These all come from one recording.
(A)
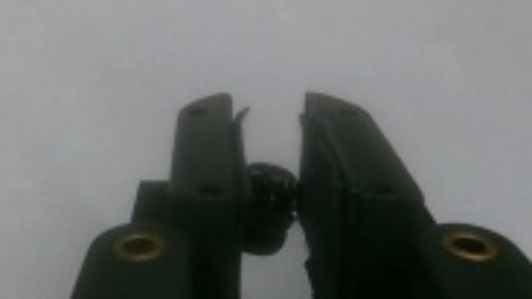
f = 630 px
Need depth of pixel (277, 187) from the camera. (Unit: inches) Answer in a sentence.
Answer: Relative to the camera, pixel (277, 187) sits at a depth of 4.0 inches.
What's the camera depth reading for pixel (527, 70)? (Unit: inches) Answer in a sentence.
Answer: Pixel (527, 70) has a depth from the camera of 6.7 inches.
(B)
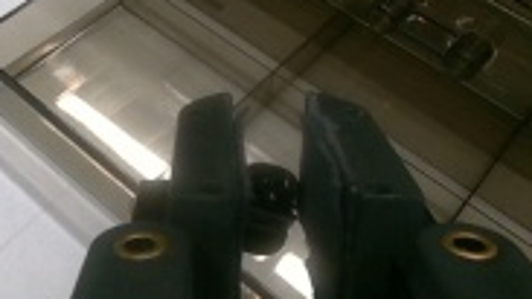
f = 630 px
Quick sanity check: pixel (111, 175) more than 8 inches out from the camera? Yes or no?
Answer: no
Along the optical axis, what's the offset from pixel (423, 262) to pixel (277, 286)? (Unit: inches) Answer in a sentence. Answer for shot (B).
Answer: Seen from the camera, pixel (277, 286) lies further off than pixel (423, 262) by about 4.6 inches.
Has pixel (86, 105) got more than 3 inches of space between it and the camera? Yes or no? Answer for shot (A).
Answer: yes
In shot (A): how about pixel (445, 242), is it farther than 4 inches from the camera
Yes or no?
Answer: no
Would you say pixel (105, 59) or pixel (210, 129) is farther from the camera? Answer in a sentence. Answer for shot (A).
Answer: Of the pair pixel (105, 59) and pixel (210, 129), the one farther out is pixel (105, 59).
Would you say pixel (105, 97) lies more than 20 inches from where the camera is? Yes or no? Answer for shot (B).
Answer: no
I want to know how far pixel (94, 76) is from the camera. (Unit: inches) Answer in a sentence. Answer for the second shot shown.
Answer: The camera sees pixel (94, 76) at a depth of 8.7 inches.
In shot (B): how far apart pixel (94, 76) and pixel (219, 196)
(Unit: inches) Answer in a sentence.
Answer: The estimated distance from pixel (219, 196) to pixel (94, 76) is 6.2 inches.
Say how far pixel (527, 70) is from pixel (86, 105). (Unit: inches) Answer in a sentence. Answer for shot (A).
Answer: The distance of pixel (527, 70) from pixel (86, 105) is about 4.5 inches.
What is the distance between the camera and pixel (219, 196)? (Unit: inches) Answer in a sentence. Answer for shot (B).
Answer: Looking through the camera, pixel (219, 196) is about 3.0 inches away.
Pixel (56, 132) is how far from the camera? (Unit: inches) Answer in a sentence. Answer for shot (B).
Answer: Seen from the camera, pixel (56, 132) lies at a depth of 6.9 inches.
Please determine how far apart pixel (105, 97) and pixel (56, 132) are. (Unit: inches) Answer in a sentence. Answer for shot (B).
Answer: The segment joining pixel (105, 97) and pixel (56, 132) has a length of 1.7 inches.
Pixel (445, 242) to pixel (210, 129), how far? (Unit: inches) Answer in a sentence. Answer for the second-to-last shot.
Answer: The segment joining pixel (445, 242) and pixel (210, 129) has a length of 1.5 inches.
